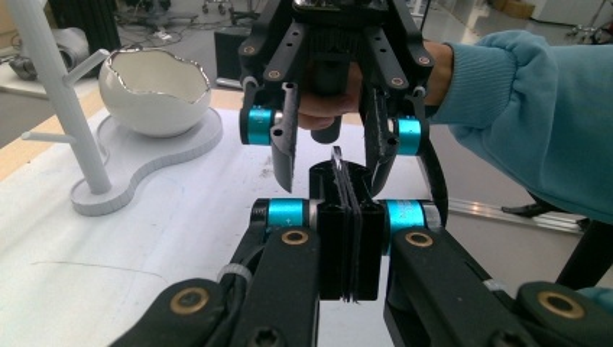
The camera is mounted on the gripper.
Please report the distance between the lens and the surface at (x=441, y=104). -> 26.5 centimeters
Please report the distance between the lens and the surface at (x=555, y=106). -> 25.0 centimeters
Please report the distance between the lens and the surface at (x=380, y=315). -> 26.9 centimeters
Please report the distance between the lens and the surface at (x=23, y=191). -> 34.0 centimeters
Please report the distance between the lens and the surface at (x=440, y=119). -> 27.7 centimeters
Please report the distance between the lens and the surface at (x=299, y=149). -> 46.3 centimeters
